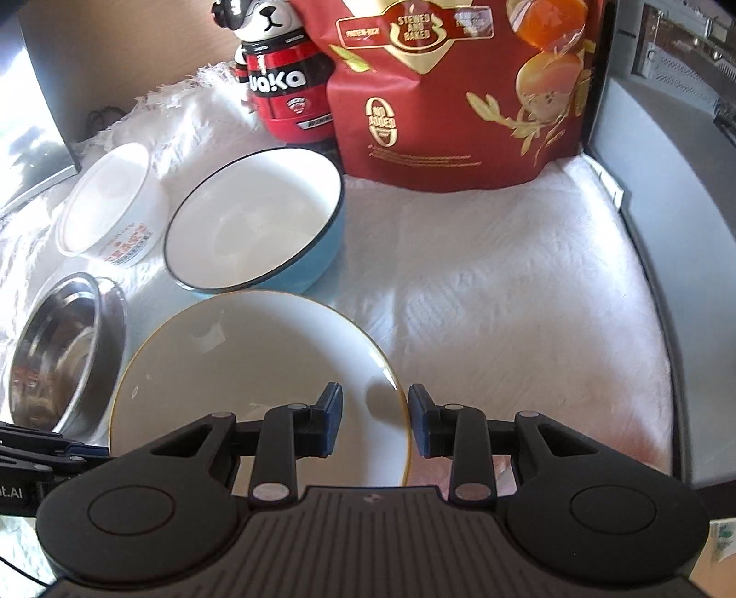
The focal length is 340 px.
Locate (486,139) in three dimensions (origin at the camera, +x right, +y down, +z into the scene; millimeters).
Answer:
(92, -136, 242)

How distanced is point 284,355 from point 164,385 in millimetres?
67

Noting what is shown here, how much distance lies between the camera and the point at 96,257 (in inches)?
10.41

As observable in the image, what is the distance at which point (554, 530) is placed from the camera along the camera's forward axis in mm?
41

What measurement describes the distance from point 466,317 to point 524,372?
55 millimetres

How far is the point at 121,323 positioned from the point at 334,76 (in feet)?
0.869

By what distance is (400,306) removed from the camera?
9.48 inches

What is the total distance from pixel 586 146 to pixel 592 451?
0.332 meters

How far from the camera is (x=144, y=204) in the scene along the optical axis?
0.271 metres

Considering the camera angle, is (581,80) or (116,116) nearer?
(581,80)

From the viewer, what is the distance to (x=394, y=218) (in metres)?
0.285

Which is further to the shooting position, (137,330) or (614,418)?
(137,330)

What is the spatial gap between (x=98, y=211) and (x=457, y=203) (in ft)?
1.380

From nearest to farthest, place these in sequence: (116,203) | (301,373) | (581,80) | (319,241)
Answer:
(301,373) → (319,241) → (581,80) → (116,203)

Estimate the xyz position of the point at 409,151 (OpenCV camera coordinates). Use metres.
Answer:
(0.031, -0.129, 0.260)

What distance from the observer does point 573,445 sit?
69 mm

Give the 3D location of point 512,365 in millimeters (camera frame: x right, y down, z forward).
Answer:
(90, 37, 206)

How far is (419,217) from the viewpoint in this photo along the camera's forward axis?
282 mm

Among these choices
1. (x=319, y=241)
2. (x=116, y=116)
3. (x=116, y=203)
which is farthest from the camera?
(x=116, y=116)

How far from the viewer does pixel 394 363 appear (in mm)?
220

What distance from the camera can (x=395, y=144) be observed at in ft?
0.854

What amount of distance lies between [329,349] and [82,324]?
0.294m

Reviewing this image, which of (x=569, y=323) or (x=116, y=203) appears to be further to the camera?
(x=116, y=203)
